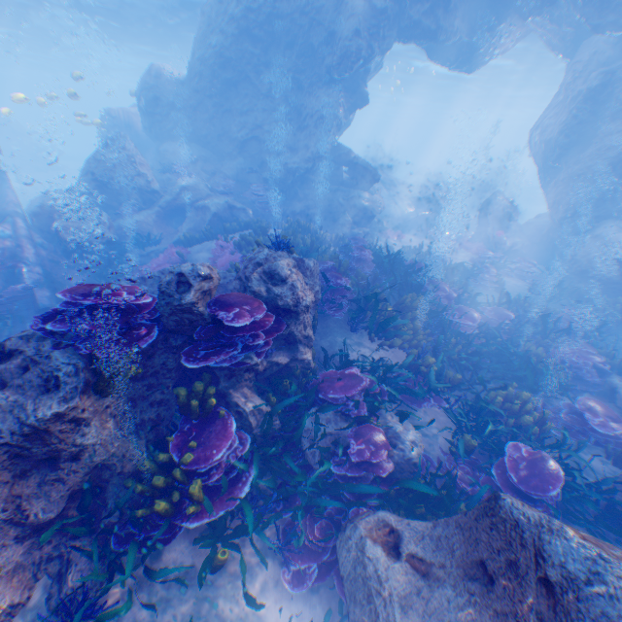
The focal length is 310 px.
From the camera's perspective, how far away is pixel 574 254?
14.3 m

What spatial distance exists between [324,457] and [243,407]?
1.72m

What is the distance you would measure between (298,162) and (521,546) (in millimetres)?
16529

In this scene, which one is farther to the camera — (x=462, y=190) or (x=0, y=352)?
(x=462, y=190)

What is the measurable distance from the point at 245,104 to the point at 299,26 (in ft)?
13.9

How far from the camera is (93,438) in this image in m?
3.90

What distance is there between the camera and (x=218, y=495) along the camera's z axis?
4578 millimetres

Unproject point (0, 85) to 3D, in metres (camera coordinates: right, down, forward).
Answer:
(-79.44, -57.81, 79.56)

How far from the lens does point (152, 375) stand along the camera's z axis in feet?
15.8

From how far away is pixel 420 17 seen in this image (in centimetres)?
1310

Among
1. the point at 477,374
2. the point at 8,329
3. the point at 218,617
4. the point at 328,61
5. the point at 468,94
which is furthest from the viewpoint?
the point at 468,94

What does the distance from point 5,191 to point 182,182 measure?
6664mm

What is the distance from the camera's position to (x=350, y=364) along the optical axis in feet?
22.3

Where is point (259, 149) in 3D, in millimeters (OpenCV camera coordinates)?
(-2858, -8894, 17094)

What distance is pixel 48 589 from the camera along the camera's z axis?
11.5 feet

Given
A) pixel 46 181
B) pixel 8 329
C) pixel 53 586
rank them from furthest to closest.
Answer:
pixel 46 181 > pixel 8 329 > pixel 53 586

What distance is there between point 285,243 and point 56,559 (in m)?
5.97

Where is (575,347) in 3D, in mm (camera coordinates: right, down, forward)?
(8083, 1112, 9492)

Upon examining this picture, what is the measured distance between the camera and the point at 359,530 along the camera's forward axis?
4203 millimetres

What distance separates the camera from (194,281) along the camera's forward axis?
4629mm

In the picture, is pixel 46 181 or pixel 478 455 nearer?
pixel 478 455

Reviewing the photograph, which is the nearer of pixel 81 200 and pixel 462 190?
pixel 81 200

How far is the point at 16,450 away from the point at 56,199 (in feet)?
43.4
